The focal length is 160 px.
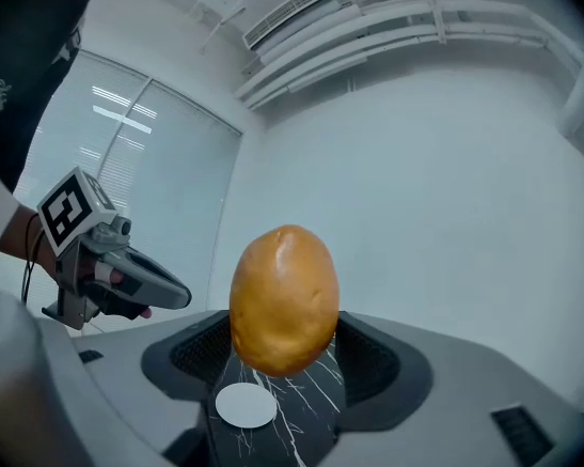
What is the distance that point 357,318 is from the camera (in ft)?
0.24

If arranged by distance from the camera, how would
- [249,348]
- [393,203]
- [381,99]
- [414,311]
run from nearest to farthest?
[249,348]
[414,311]
[393,203]
[381,99]

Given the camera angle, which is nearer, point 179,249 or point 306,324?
point 306,324

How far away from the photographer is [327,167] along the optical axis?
117.1 cm

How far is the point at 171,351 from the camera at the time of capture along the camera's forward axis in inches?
1.45

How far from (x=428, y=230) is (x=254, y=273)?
3.174 feet

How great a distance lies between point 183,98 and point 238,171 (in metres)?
0.93

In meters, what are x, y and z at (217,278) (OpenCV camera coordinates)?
(-0.712, 0.430, 1.423)

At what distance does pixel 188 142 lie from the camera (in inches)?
47.23

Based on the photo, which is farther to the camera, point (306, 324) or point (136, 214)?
point (136, 214)

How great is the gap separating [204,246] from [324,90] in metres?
2.03

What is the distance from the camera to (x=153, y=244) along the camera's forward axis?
1.03 meters

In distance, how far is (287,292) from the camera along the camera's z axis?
0.07 metres

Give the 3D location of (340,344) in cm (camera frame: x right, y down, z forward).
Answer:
(2.7, 6.1, 7.7)

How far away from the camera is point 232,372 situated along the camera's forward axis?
40.7 centimetres

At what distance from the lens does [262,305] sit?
6.6 centimetres

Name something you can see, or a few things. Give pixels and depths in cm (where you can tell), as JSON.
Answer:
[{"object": "plate", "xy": [246, 404]}, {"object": "food", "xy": [284, 299], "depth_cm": 6.6}]

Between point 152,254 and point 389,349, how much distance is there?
4.957 ft
